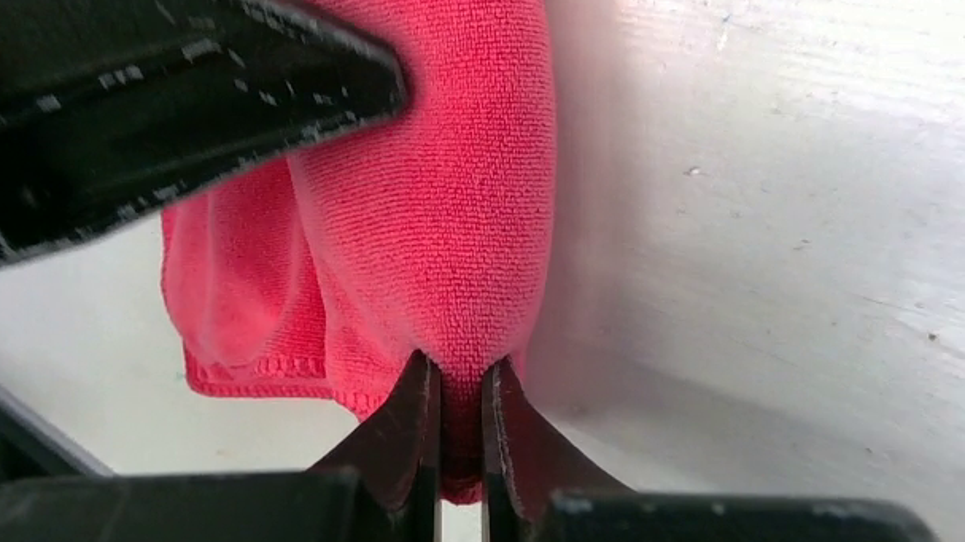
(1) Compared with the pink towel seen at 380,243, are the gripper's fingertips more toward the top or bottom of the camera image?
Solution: Bottom
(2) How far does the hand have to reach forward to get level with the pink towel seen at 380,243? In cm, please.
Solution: ~0.9 centimeters
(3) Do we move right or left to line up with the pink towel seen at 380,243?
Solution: Left
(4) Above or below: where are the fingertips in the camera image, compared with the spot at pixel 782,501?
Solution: Above
